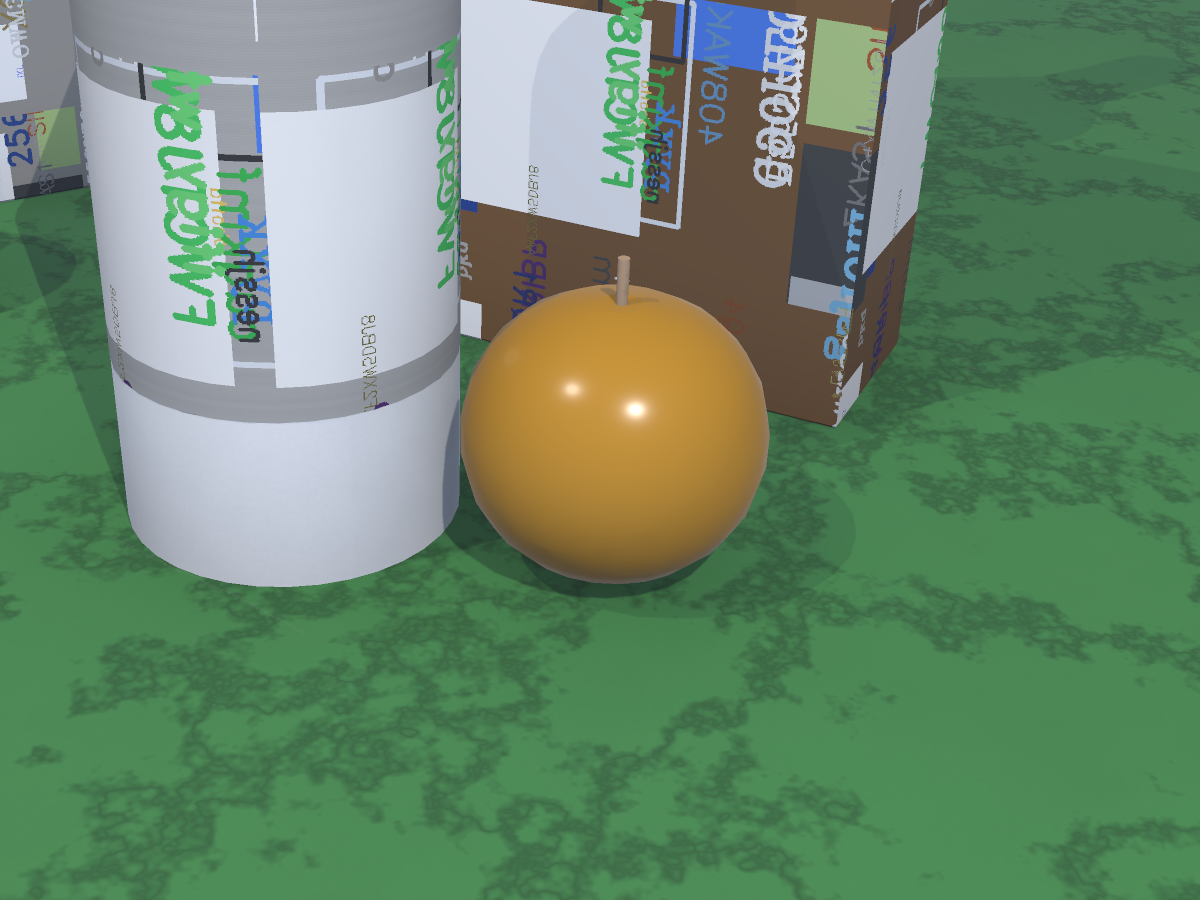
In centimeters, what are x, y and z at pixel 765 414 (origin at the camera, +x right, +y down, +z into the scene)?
(3.5, -0.7, 34.7)

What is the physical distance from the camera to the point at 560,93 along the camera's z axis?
1.365ft

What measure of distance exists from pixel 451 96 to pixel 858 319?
13.5 cm

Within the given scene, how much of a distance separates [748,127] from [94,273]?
0.208 metres

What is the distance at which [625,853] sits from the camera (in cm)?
28.7

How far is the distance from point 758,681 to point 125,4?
176mm

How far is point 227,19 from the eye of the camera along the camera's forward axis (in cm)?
29.3

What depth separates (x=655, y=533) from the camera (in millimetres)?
331

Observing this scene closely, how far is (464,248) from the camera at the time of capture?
1.475 ft

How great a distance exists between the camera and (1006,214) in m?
0.564

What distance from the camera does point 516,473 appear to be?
1.083 feet

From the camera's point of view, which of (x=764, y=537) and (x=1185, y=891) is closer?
(x=1185, y=891)

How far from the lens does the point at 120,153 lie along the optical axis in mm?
314

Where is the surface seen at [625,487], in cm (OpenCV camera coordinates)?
(0.5, 0.7, 32.4)

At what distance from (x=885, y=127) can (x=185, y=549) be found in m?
0.190

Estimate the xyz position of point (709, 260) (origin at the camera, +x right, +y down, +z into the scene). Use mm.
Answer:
(28, -48, 419)

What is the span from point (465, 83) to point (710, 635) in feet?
0.548

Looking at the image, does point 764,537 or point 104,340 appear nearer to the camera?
point 764,537

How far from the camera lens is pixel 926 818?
29.9cm

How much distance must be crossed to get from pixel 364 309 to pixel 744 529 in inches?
4.21

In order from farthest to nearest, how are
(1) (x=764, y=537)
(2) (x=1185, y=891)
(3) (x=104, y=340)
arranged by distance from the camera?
1. (3) (x=104, y=340)
2. (1) (x=764, y=537)
3. (2) (x=1185, y=891)

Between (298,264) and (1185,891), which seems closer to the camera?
(1185,891)

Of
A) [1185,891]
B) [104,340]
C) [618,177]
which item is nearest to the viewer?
[1185,891]
